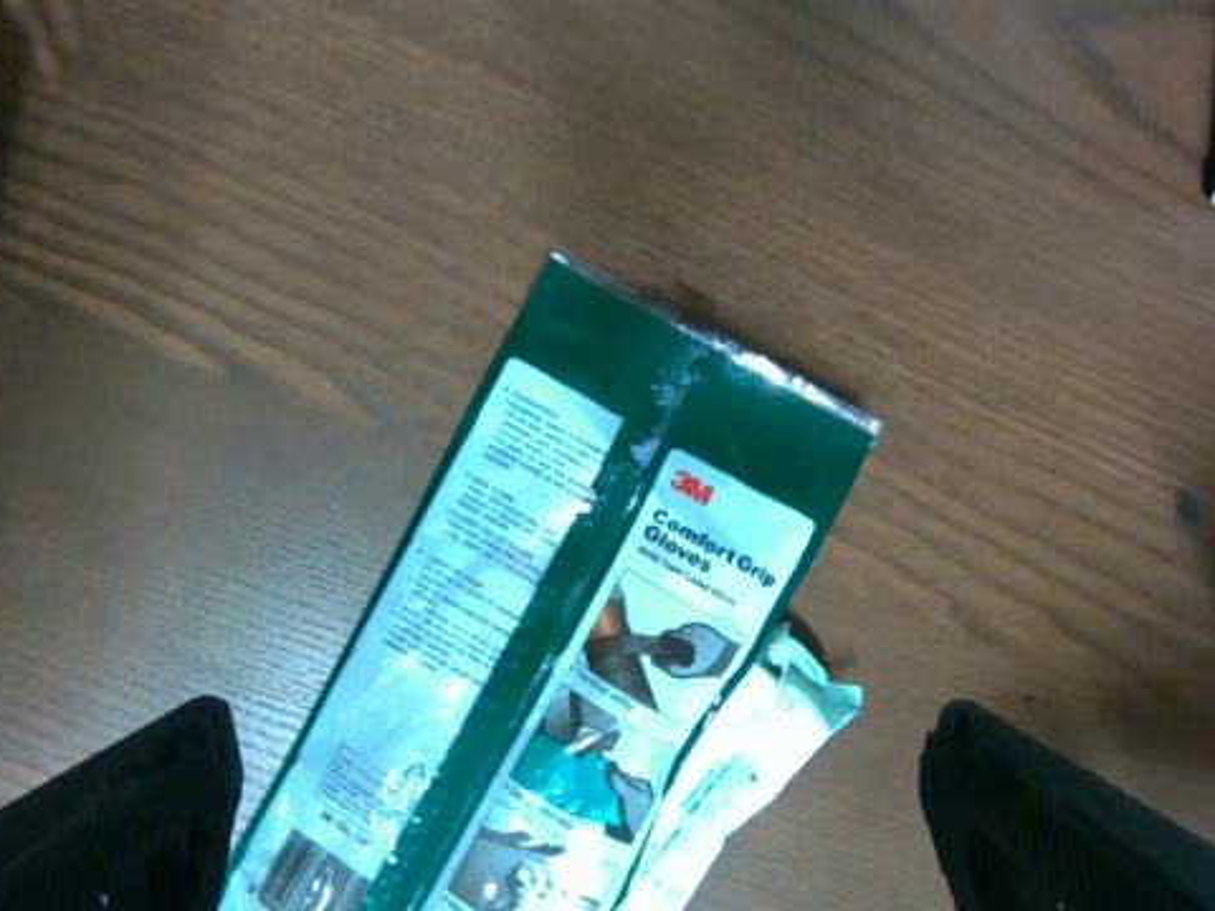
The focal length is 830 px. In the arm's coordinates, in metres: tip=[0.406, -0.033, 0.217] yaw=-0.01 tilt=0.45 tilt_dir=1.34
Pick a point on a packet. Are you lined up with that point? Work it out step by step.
Packet: pixel (646, 477)
Spot straight below the gripper: (514, 536)
Gap right in the image ≈ 0.047 m
Gap up in the image ≈ 0.022 m
Image right, in the arm's axes = (cos(yaw), sin(yaw)) = (cos(-0.01), sin(-0.01)) = (1.000, -0.010)
Image up, in the arm's axes = (-sin(yaw), cos(yaw)) = (0.010, 1.000)
Move = gap right * image right + gap up * image up = 0.047 * (1.000, -0.010) + 0.022 * (0.010, 1.000) = (0.047, 0.022) m
Goal = tip + move = (0.406, -0.033) + (0.047, 0.022) = (0.453, -0.011) m
Distance to move = sqrt(0.047^2 + 0.022^2) = 0.052 m
Lined up (within 0.02 m)? 0.052 >= 0.02, so no
